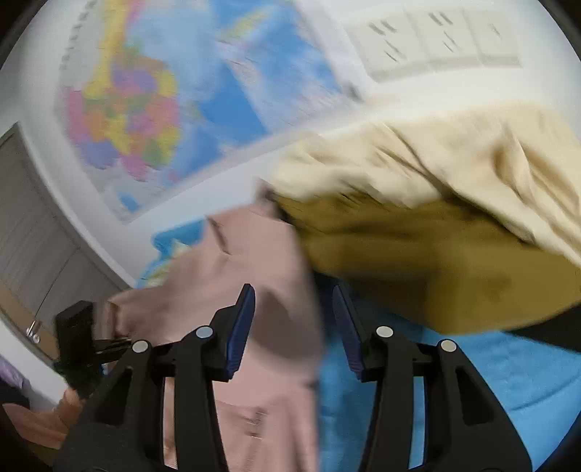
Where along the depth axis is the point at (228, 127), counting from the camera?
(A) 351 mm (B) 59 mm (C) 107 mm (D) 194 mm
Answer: (A) 351 mm
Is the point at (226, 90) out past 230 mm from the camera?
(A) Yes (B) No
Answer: (A) Yes
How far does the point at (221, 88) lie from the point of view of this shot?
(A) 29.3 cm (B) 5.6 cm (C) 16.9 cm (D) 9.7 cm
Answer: (A) 29.3 cm
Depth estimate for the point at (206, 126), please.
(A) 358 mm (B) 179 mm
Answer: (A) 358 mm
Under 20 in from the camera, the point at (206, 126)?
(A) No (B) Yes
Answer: (B) Yes
